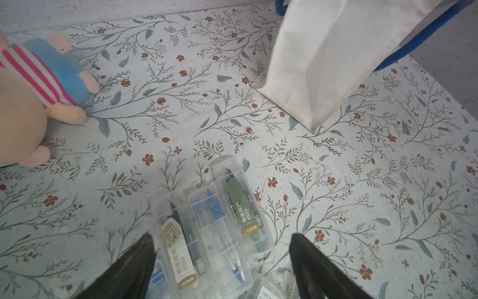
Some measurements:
the gold label seen at (178,249) fingertip range:
13.2 cm.
gripper advance to level with the plush doll seen at (31,85):
15.5 cm.
the canvas bag seen at (318,59) left or right of hand:
Right.
sideways offset of the plush doll seen at (31,85) from fingertips:
Left by 24.3 cm.
tool tip to the canvas bag seen at (318,59) along axis:
20.2 cm.
fingertip-to-green card seen at (243,206) lateral offset:
Right by 2.1 cm.
tool-frame up/down offset to the canvas bag seen at (318,59):
Up by 8.5 cm.
